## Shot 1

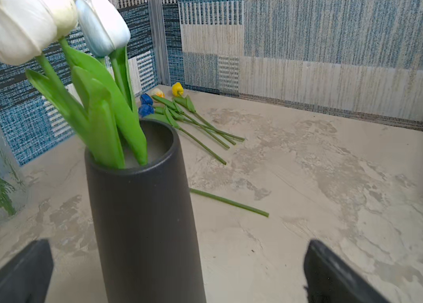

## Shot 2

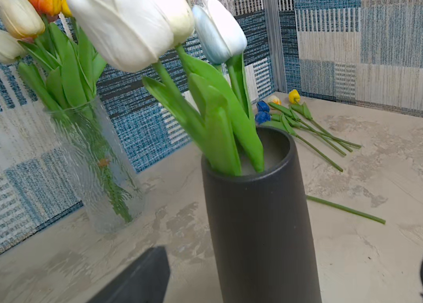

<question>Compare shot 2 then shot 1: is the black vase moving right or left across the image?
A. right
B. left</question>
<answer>B. left</answer>
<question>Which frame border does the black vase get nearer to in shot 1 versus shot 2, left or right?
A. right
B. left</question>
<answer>B. left</answer>
